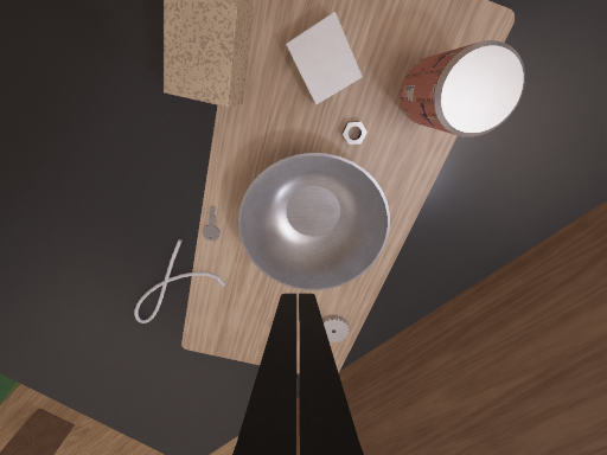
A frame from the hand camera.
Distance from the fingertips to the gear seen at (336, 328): 41.1 cm.
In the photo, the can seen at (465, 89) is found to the right of the gripper.
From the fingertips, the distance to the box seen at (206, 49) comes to 26.1 cm.
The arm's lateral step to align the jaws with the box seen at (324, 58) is 2.8 cm to the right.
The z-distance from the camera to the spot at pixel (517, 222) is 41.0 cm.
